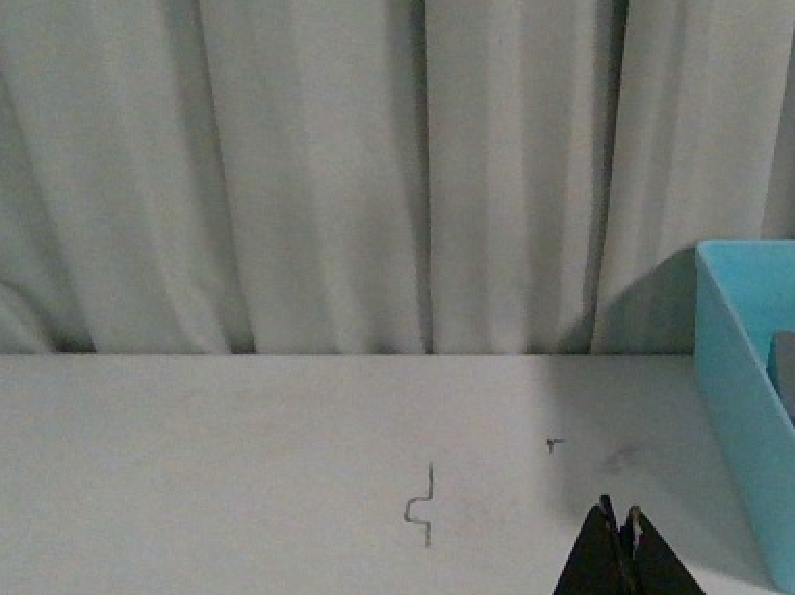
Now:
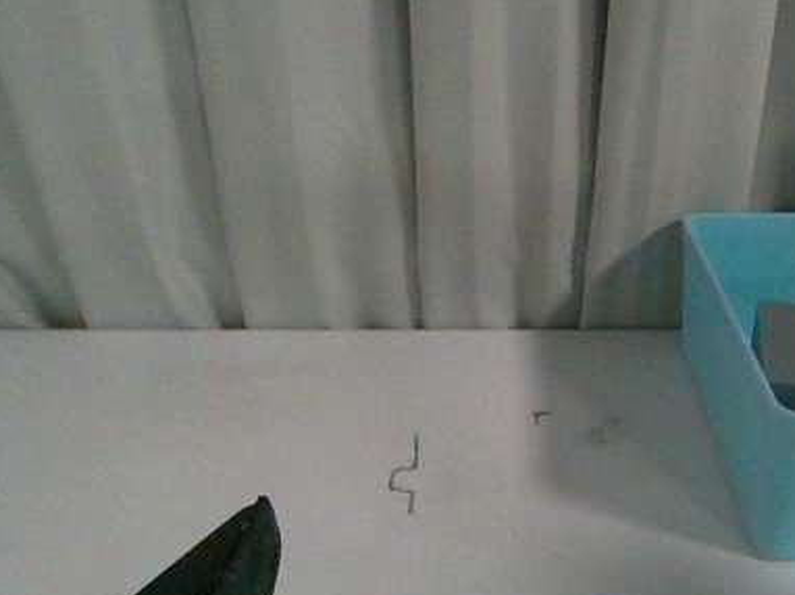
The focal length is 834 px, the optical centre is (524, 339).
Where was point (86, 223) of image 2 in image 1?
[95, 247]
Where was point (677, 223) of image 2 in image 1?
[691, 250]
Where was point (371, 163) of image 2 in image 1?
[384, 188]
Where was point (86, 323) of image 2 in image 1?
[95, 347]
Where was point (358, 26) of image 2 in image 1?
[374, 52]
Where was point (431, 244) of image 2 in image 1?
[444, 268]
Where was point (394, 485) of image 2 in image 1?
[410, 516]
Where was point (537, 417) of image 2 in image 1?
[551, 445]
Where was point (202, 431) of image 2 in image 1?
[214, 459]
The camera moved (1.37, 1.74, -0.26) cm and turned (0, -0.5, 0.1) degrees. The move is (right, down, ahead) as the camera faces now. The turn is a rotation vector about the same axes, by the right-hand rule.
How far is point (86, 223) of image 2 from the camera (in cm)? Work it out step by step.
In image 1: (95, 247)
Lens distortion: small
Without the rotation = (95, 247) rotated by (0, 0.5, -0.1) degrees = (104, 248)
Shift in y = 248 − 223 = 25 px
Pixels from centre = 248 − 339 = -91 px
Depth = (focal length × move down − pixels from centre × move ahead) / shift = (834 × 1.74 − (-91) × (-0.26)) / 25 = (1451.16 − 23.66) / 25 = 1427.5 / 25 = 57.1 cm
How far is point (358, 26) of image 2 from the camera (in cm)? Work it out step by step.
In image 1: (374, 52)
Lens distortion: small
Without the rotation = (374, 52) rotated by (0, 0.5, -0.1) degrees = (381, 53)
Shift in y = 53 − 26 = 27 px
Pixels from centre = 53 − 339 = -286 px
Depth = (focal length × move down − pixels from centre × move ahead) / shift = (834 × 1.74 − (-286) × (-0.26)) / 27 = (1451.16 − 74.36) / 27 = 1376.8 / 27 = 51.0 cm
